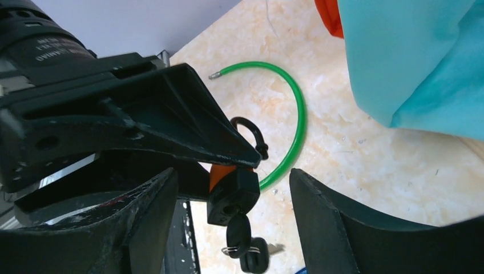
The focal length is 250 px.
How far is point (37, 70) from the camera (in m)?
0.11
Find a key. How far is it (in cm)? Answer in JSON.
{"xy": [239, 232], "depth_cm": 14.0}
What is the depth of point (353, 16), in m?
0.16
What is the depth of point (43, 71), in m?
0.11
